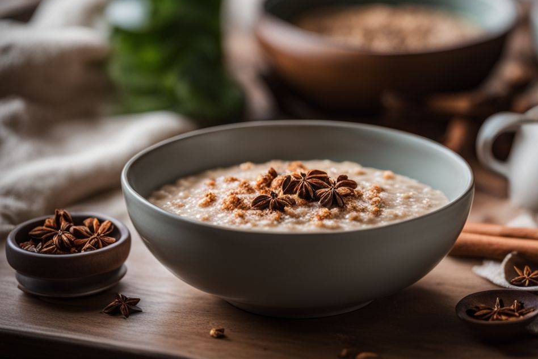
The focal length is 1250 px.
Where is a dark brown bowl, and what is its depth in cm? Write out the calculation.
Pixel: (373, 68)
Endpoints: (263, 47), (515, 22)
Size in pixels = sqrt((515 - 263)^2 + (47 - 22)^2) = 253 px
True size ≈ 17.2 cm
Depth = focal length * true size / size in pixels = 1250 * 17.2 / 253 = 85.0 cm
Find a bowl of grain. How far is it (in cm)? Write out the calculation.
Pixel: (299, 212)
Endpoints: (128, 212), (467, 215)
Size in pixels = sqrt((467 - 128)^2 + (215 - 212)^2) = 339 px
True size ≈ 16.0 cm
Depth = focal length * true size / size in pixels = 1250 * 16.0 / 339 = 59.0 cm
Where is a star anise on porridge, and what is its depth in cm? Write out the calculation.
Pixel: (305, 183)
Endpoints: (281, 188), (330, 179)
Size in pixels = sqrt((330 - 281)^2 + (188 - 179)^2) = 50 px
True size ≈ 2.4 cm
Depth = focal length * true size / size in pixels = 1250 * 2.4 / 50 = 60.0 cm
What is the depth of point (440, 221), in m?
0.577
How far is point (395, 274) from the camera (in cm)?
57.6
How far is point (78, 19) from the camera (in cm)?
91.8
